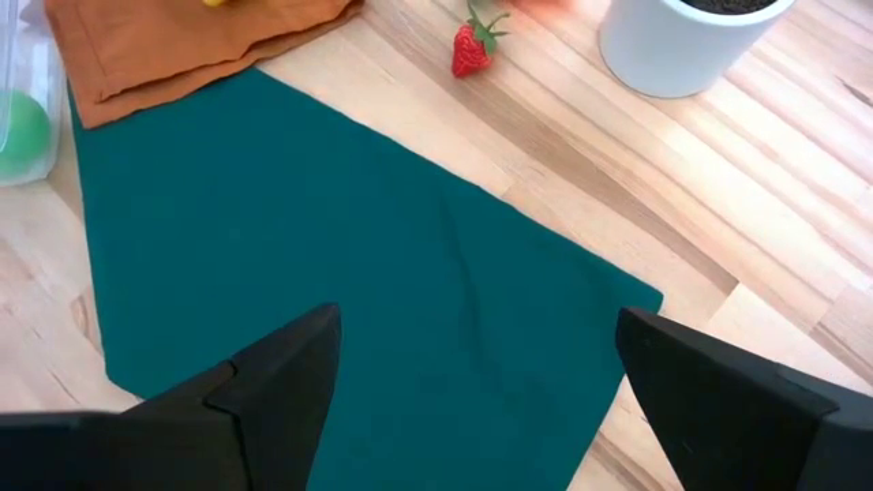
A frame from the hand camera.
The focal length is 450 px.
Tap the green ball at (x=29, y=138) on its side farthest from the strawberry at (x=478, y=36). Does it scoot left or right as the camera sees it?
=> right
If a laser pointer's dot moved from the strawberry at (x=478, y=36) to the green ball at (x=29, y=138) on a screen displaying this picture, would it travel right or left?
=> left
